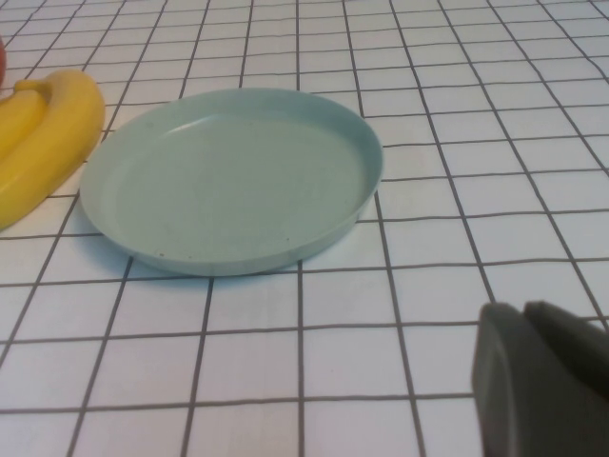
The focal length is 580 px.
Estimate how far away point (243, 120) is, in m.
0.458
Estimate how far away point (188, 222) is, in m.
0.367
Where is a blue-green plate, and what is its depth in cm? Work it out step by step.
Pixel: (233, 180)
Edges: (80, 182), (378, 182)
Span in the image = 378 - 80 = 298 px
Actual span ~ 19.2 cm
Depth = focal length * actual span / span in the image = 580 * 19.2 / 298 = 37.4 cm
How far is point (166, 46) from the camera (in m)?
0.602
